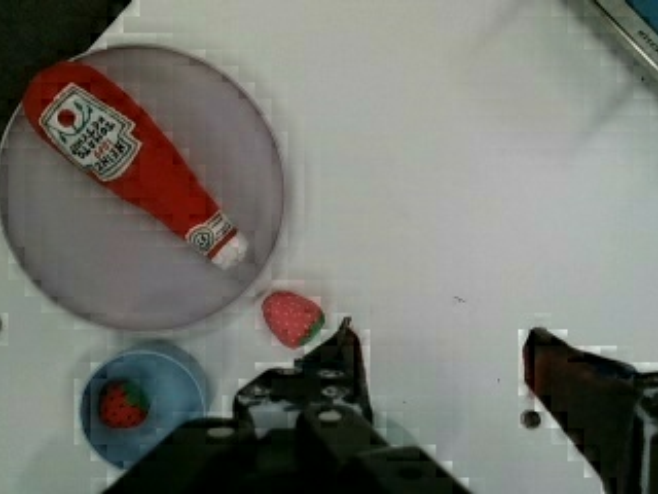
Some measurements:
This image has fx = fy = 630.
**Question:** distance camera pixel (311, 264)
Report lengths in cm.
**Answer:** 58.1 centimetres

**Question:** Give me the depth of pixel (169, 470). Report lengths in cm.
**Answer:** 9.1 centimetres

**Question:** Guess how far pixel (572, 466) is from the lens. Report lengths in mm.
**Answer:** 579 millimetres

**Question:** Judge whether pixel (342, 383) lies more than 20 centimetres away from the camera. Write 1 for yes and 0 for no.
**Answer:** 0

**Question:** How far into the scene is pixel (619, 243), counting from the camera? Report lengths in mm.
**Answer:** 588 millimetres

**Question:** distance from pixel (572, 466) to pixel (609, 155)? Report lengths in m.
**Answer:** 0.285 metres

